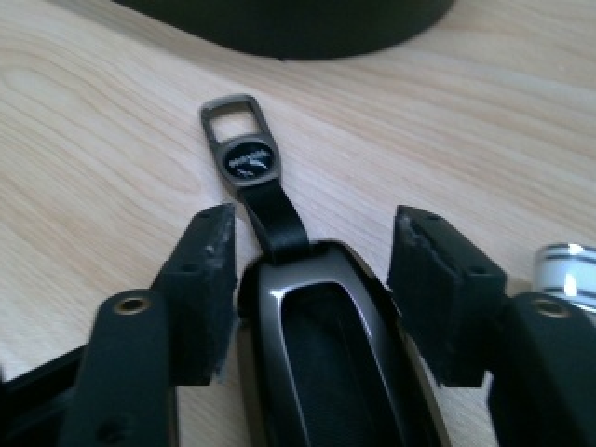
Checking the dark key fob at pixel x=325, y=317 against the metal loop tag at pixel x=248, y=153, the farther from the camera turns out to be the metal loop tag.
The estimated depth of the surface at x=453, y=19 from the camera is 18 cm.
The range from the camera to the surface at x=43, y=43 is 16 cm.
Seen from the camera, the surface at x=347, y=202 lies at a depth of 13 cm.
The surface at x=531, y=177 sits 14 cm from the camera.
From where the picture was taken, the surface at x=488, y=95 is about 15 cm away.
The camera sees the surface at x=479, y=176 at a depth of 13 cm.
